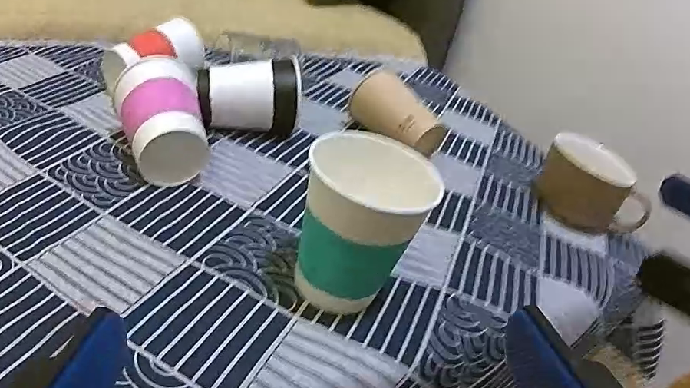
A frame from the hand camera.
Picture-wise, does getting the pink-banded cup near <160, 118> to the green-banded paper cup near <360, 222> require moving it down or up?
Down.
Hey, can you tell me if the green-banded paper cup near <360, 222> is narrower than 0.1 m? Answer yes or no.
Yes.
To get the pink-banded cup near <160, 118> to the brown mug, which way does it have to go in the frame: down or up?
Down.
Toward the black-banded cup near <249, 95>, does the brown mug need to move up or down in the image?
Up.
Would a person carrying the black-banded cup near <249, 95> over to the green-banded paper cup near <360, 222> have to move it toward the right or the left side of the photo?
Right.
Using the plain brown paper cup near <395, 111> as the anchor, say whether the pink-banded cup near <160, 118> is right or left of it in the image.
Left.
versus the black-banded cup near <249, 95>, is the green-banded paper cup near <360, 222> farther or closer in camera depth?
Closer.
